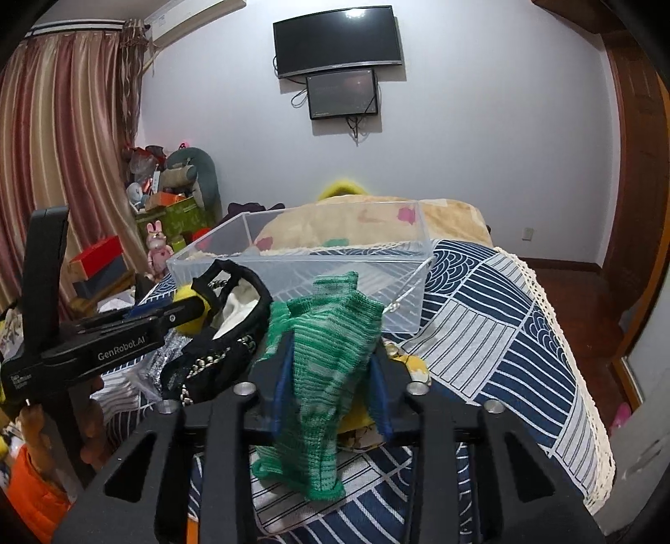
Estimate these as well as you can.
Q1. The spot at pixel <499, 164> is how far from the camera?
A1. Approximately 120.9cm

Q2. quick q: the navy-and-white patterned cover near <482, 318> under 43cm from the cam?
A2. Yes

Q3. Please tell me the depth of the spot at pixel <436, 96> as seen from the camera.
A3. Approximately 111.6cm

Q4. I'd like to know which is nearer the camera: the spot at pixel <320, 398> or the spot at pixel <455, 139>.
A4. The spot at pixel <320, 398>

Q5. Checking: how far is the spot at pixel <518, 293> from my camera right now?
A5. Approximately 20.4cm

Q6. Find the depth of the spot at pixel <354, 85>.
A6. Approximately 113.8cm

Q7. How far is the spot at pixel <272, 156> from where the picture was taken?
A7. Approximately 152.6cm

